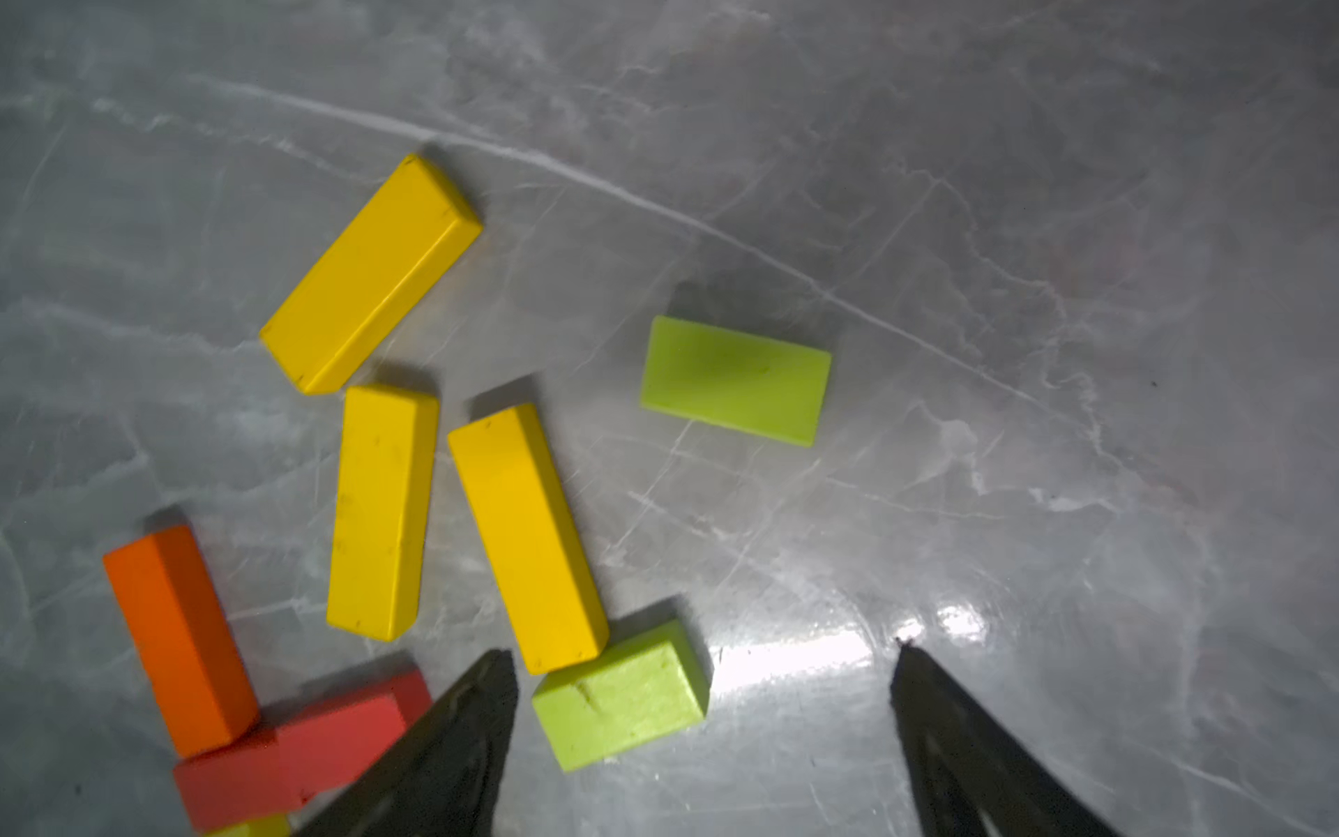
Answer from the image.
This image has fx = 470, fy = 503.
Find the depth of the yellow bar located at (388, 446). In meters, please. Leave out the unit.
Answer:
0.180
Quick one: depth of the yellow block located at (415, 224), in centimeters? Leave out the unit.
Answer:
17.1
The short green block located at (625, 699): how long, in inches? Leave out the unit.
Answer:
2.5
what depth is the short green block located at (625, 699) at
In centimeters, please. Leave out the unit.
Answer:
17.3
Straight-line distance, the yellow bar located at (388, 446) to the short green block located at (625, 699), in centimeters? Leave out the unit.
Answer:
12.7
